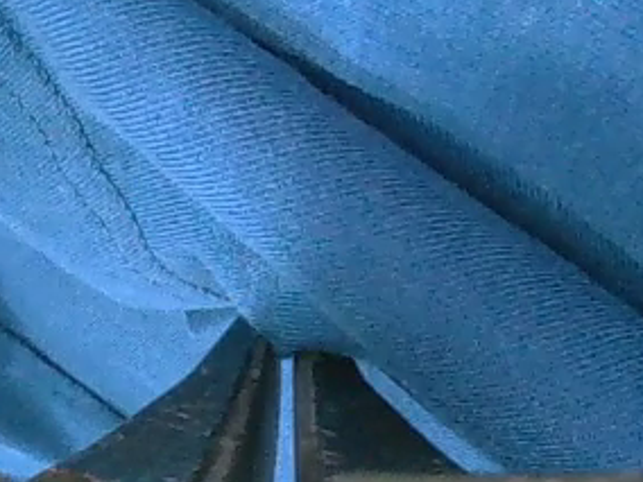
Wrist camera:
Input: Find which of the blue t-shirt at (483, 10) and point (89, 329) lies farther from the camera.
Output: Point (89, 329).
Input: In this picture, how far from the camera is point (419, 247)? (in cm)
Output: 10.2 centimeters.
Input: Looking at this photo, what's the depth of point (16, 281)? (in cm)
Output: 18.8 centimeters.
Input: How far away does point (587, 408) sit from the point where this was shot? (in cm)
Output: 10.0 centimeters.
